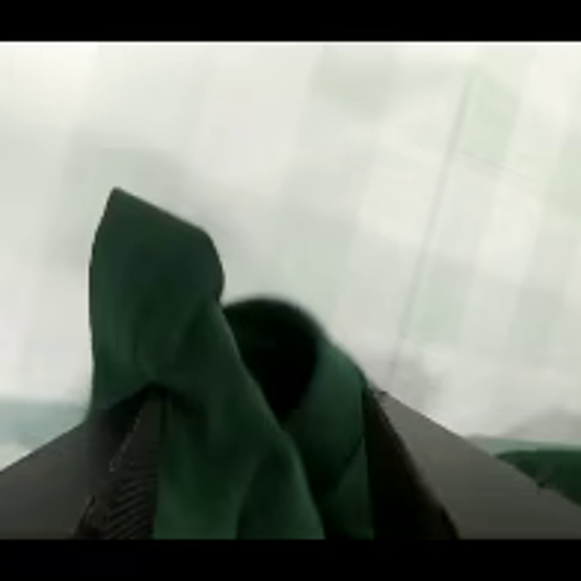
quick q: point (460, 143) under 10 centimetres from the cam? No.
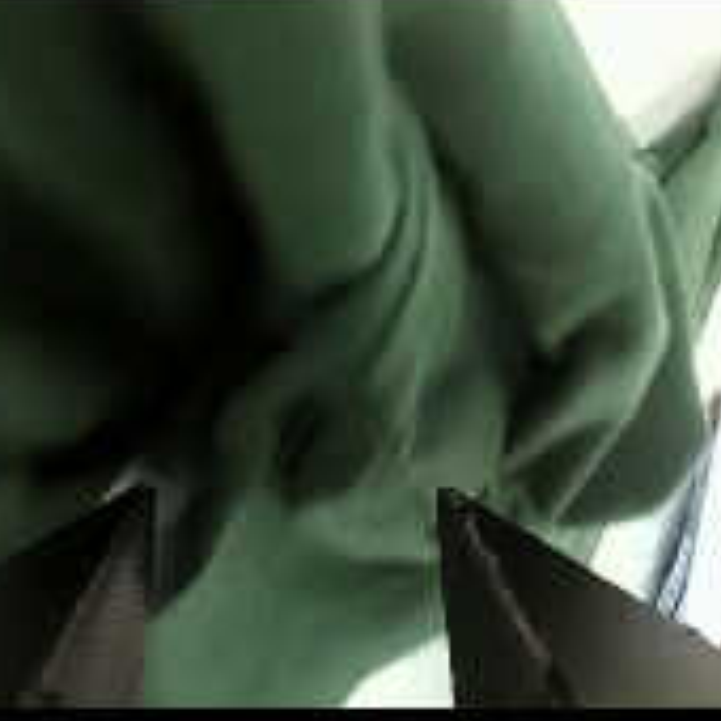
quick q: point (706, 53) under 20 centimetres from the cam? No.
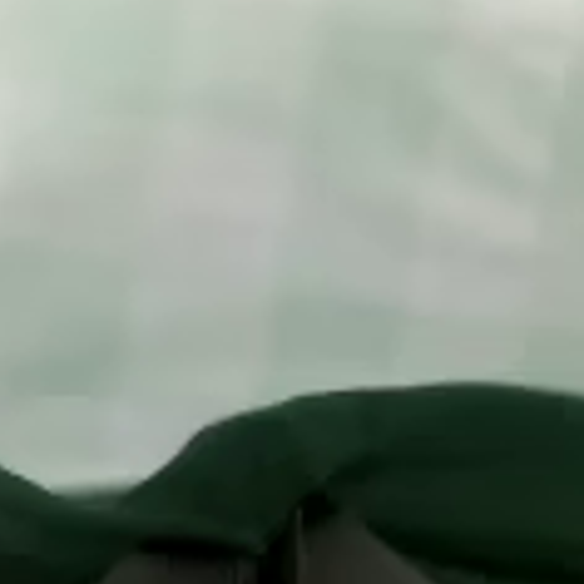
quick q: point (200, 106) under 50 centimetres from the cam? Yes.
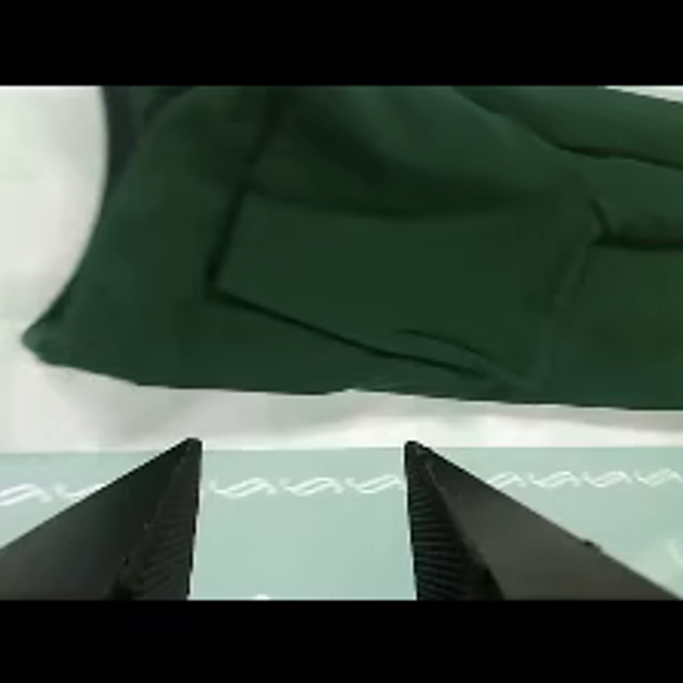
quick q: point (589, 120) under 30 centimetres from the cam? No.
